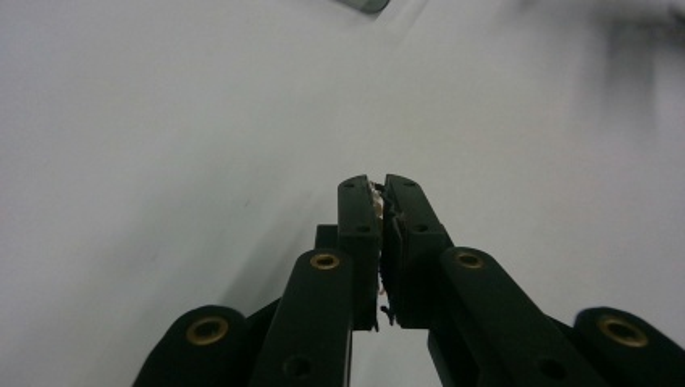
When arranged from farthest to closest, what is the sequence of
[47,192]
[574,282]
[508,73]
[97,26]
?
[508,73] → [97,26] → [574,282] → [47,192]

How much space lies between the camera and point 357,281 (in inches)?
3.11

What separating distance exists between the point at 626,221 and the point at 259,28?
25.3cm

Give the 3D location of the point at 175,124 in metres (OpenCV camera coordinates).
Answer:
(-0.087, -0.036, 0.182)

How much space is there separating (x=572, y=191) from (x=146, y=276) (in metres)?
0.227

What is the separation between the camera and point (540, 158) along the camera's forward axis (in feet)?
0.699

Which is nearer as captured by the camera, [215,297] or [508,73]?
[215,297]

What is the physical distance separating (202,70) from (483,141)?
172mm

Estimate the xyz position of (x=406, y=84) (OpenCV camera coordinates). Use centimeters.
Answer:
(4.1, -7.1, 22.6)

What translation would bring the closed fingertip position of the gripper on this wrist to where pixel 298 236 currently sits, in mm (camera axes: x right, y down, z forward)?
(-30, 12, 49)

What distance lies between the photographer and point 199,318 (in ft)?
0.193

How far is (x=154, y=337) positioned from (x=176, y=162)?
0.266 ft

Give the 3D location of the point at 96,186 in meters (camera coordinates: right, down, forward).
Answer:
(-0.112, -0.003, 0.158)

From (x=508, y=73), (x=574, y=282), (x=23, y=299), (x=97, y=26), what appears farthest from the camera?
(x=508, y=73)

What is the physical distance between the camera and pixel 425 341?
0.149m

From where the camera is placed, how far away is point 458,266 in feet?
0.233

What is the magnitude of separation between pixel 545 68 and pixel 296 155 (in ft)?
0.671

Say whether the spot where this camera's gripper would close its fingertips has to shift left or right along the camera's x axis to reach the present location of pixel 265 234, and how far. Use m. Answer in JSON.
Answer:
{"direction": "left", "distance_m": 0.045}

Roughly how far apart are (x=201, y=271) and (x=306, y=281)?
9.9 cm

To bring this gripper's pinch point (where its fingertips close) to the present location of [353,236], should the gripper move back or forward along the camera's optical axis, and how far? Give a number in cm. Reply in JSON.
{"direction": "back", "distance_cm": 3.5}

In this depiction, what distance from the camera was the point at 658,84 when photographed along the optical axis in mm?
273

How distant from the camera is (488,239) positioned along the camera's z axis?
17.9 centimetres

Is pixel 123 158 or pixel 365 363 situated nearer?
pixel 365 363

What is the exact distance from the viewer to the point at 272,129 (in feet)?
0.625

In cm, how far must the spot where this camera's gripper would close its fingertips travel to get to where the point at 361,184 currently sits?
1.5

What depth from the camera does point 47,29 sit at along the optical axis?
0.651 ft

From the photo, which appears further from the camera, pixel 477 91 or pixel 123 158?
pixel 477 91
